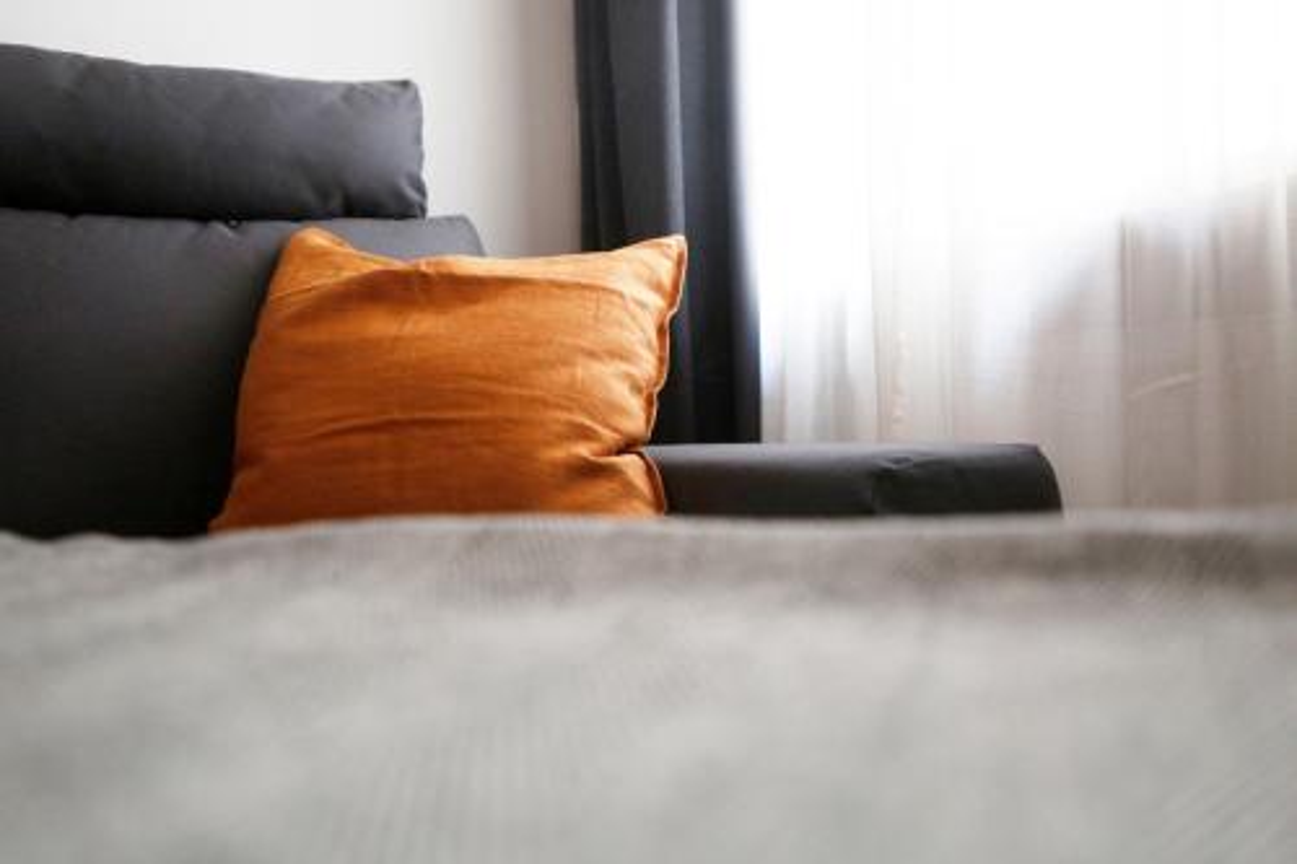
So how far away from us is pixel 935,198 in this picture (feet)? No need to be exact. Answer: 6
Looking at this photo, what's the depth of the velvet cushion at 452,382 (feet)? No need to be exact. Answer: 5
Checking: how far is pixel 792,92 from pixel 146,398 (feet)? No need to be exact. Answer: 3
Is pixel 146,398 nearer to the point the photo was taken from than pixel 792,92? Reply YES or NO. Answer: YES
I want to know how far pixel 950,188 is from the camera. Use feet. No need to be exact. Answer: 6
